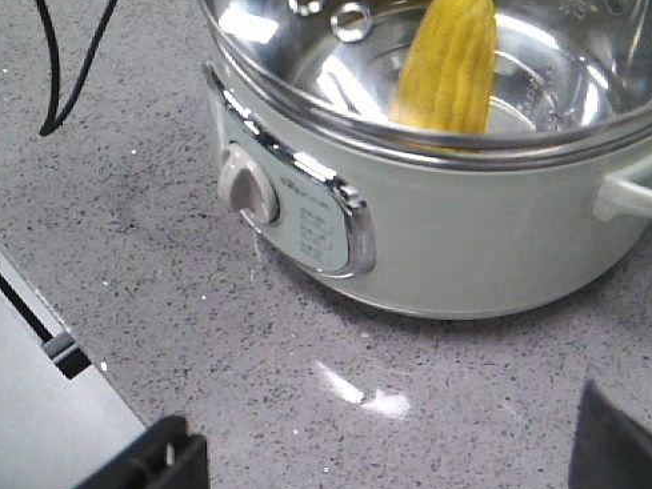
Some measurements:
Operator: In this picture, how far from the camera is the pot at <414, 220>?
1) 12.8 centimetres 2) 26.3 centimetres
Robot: 2
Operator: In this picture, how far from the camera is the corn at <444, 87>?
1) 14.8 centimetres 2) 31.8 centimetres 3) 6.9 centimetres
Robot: 2
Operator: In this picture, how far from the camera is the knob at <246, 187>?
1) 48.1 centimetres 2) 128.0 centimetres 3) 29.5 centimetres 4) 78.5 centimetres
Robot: 3
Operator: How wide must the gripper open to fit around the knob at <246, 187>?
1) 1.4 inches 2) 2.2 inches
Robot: 1
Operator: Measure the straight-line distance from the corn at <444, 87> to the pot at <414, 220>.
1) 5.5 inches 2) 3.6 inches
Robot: 2
